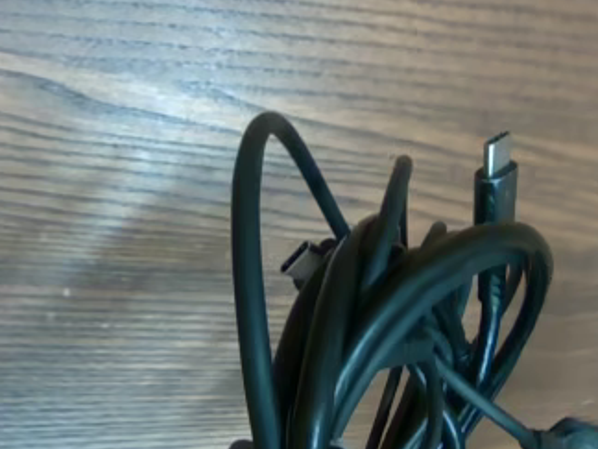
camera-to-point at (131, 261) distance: 0.24 m.
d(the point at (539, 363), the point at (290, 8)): 0.22 m.
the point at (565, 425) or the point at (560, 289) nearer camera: The point at (565, 425).
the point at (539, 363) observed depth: 0.32 m.
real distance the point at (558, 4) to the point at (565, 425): 0.21 m.
